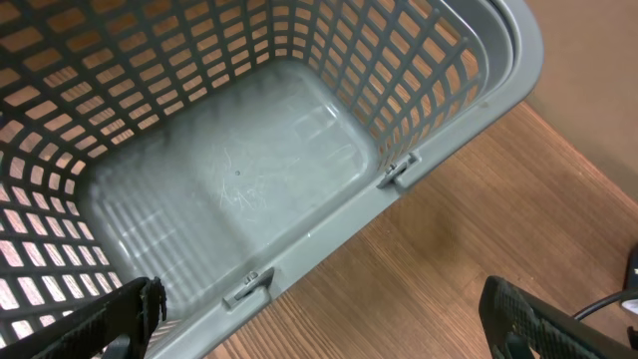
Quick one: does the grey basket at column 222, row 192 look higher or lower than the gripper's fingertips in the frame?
In the frame, the grey basket at column 222, row 192 appears higher than the gripper's fingertips.
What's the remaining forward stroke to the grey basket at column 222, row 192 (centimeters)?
Still 30.2 centimeters.
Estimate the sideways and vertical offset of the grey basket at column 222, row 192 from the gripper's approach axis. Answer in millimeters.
It's 126 millimeters to the left and 129 millimeters down.
